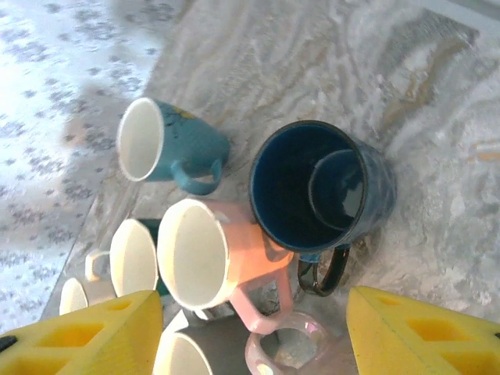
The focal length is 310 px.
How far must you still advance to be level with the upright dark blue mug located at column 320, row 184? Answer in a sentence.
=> Measured along the approach axis, the fingertips are short of the upright dark blue mug located at column 320, row 184 by 18.5 cm.
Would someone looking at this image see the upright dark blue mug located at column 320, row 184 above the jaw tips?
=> Yes.
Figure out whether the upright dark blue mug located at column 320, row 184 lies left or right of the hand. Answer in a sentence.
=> To grasp the upright dark blue mug located at column 320, row 184, the jaws have to slide right.
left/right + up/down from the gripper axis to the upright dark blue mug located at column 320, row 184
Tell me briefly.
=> Move 6.4 cm right and 4.5 cm down.
